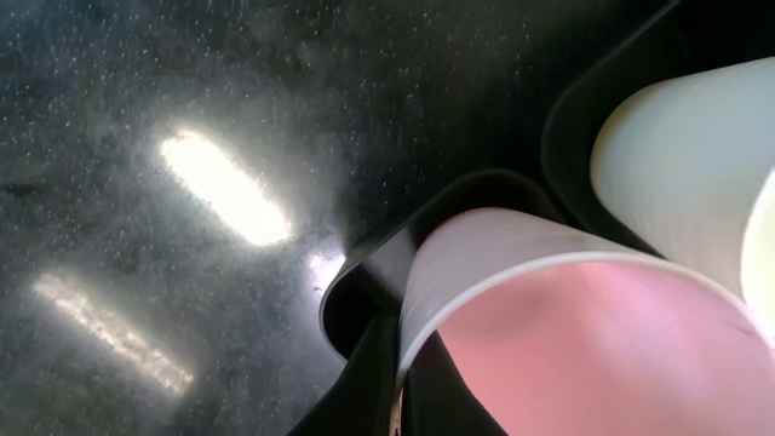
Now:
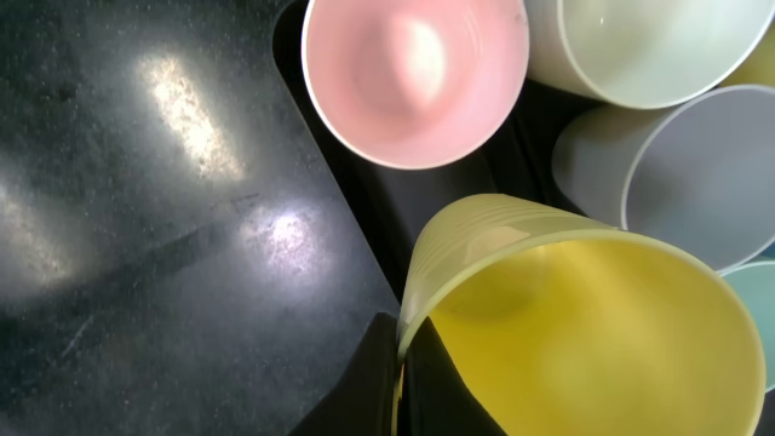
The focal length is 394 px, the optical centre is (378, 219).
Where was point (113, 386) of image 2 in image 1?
out of view
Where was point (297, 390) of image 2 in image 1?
out of view
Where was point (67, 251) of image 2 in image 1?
out of view
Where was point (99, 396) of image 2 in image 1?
out of view
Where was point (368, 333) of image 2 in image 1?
on the gripper
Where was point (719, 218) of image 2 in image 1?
out of view
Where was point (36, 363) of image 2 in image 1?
out of view
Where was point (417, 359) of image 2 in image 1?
on the gripper
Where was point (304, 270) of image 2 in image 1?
out of view
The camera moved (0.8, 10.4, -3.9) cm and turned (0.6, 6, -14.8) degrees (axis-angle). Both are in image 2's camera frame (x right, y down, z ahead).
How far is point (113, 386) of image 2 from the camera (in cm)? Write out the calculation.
In image 1: out of view, so can't triangulate
Depth by eye ≈ 25.0 cm
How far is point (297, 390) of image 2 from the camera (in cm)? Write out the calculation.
In image 1: out of view, so can't triangulate
Depth by eye ≈ 26.2 cm
